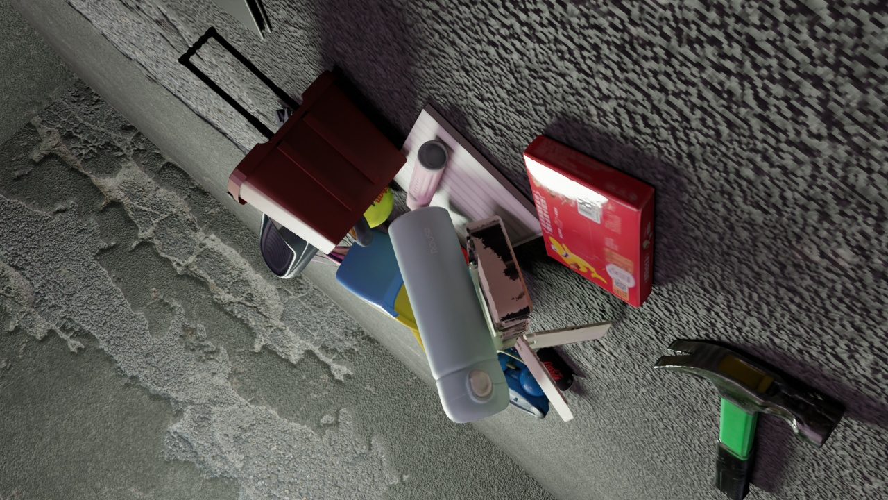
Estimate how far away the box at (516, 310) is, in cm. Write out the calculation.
Edge pixels: (471, 223), (567, 421)
Real size parallel to the image plane: about 20.1 cm
Size in pixels = sqrt((567 - 471)^2 + (421 - 223)^2) = 220 px
Focal length: about 640 px
Depth = focal length * real size / size in pixels = 640 * 20.1 / 220 = 58.5 cm
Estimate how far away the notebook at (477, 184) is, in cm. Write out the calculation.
Edge pixels: (416, 118), (540, 237)
Real size parallel to the image plane: about 16.5 cm
Size in pixels = sqrt((540 - 416)^2 + (237 - 118)^2) = 172 px
Depth = focal length * real size / size in pixels = 640 * 16.5 / 172 = 61.4 cm
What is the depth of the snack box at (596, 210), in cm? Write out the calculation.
Edge pixels: (538, 135), (639, 305)
Real size parallel to the image plane: about 14.0 cm
Size in pixels = sqrt((639 - 538)^2 + (305 - 135)^2) = 198 px
Depth = focal length * real size / size in pixels = 640 * 14.0 / 198 = 45.3 cm
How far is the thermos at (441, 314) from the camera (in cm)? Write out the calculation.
Edge pixels: (416, 209), (482, 418)
Real size parallel to the image plane: about 21.3 cm
Size in pixels = sqrt((482 - 416)^2 + (418 - 209)^2) = 219 px
Depth = focal length * real size / size in pixels = 640 * 21.3 / 219 = 62.2 cm
